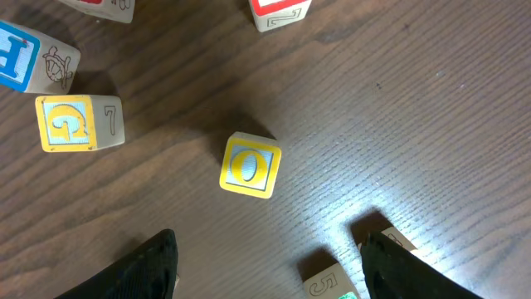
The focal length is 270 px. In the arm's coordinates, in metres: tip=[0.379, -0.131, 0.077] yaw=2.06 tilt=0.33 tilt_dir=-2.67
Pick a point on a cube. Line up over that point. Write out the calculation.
Cube: pixel (39, 61)
Spot straight below the gripper: (264, 198)
Gap right in the image ~ -0.118 m
Gap up in the image ~ 0.073 m
Image right, in the arm's axes = (cos(yaw), sin(yaw)) = (cos(2.06), sin(2.06)) = (-0.470, 0.883)
Image up, in the arm's axes = (-sin(yaw), cos(yaw)) = (-0.883, -0.470)
Move = gap right * image right + gap up * image up = -0.118 * (-0.470, 0.883) + 0.073 * (-0.883, -0.470) = (-0.009, -0.139) m
New position = tip + move = (0.379, -0.131) + (-0.009, -0.139) = (0.370, -0.270) m
Distance to move = sqrt((-0.009)**2 + (-0.139)**2) = 0.139 m
Lined up to begin with (within 0.02 m)? 0.139 >= 0.02, so no
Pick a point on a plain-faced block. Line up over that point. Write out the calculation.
Plain-faced block: pixel (328, 286)
Spot straight below the gripper: (264, 198)
Gap right in the image ~ 0.042 m
Gap up in the image ~ -0.063 m
Image right, in the arm's axes = (cos(yaw), sin(yaw)) = (cos(2.06), sin(2.06)) = (-0.470, 0.883)
Image up, in the arm's axes = (-sin(yaw), cos(yaw)) = (-0.883, -0.470)
Move = gap right * image right + gap up * image up = 0.042 * (-0.470, 0.883) + (-0.063) * (-0.883, -0.470) = (0.036, 0.067) m
New position = tip + move = (0.379, -0.131) + (0.036, 0.067) = (0.415, -0.064) m
Distance to move = sqrt(0.036**2 + 0.067**2) = 0.076 m
Lined up to begin with (within 0.02 m)? 0.076 >= 0.02, so no
